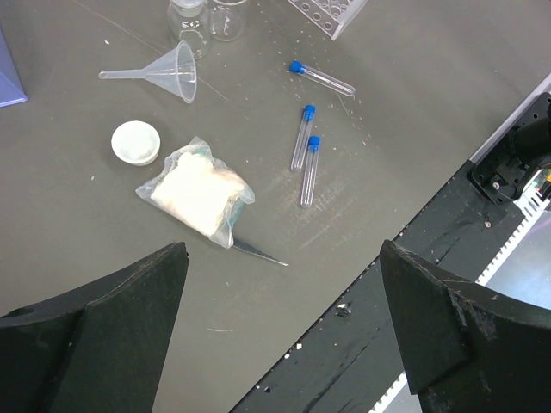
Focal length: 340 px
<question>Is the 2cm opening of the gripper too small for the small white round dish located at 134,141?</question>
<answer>yes</answer>
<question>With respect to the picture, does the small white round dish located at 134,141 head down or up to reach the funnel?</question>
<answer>up</answer>
